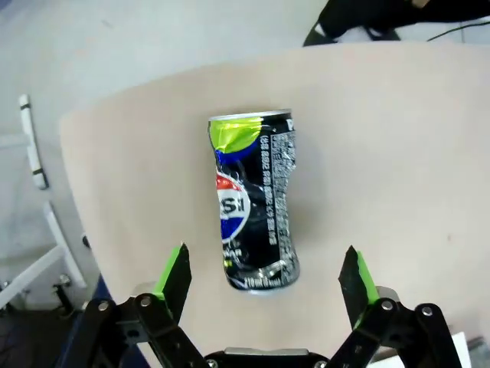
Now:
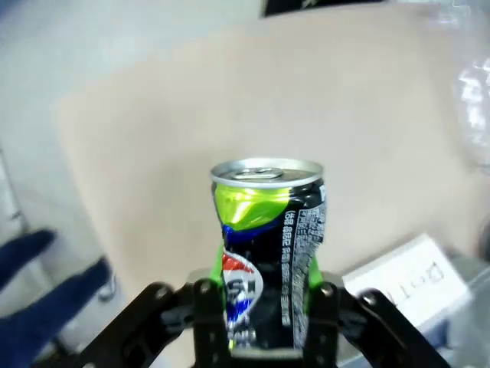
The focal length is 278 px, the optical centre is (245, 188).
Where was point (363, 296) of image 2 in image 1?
on the gripper
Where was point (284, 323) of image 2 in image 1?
moved
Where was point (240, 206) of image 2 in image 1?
moved
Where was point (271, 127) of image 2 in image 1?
[332, 205]
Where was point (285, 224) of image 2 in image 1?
moved
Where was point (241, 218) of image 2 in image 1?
moved
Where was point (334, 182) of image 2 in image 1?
[387, 274]
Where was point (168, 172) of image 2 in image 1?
[194, 234]
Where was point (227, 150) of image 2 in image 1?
hidden
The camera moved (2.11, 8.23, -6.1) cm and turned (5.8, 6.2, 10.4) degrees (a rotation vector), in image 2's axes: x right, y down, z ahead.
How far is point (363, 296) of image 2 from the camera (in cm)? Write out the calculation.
Match in image 1: it moves with the camera, so can't triangulate
Depth ~ 10.2 cm
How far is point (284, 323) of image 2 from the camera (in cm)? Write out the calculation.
Match in image 1: it moved, so can't triangulate
Depth ~ 11.4 cm
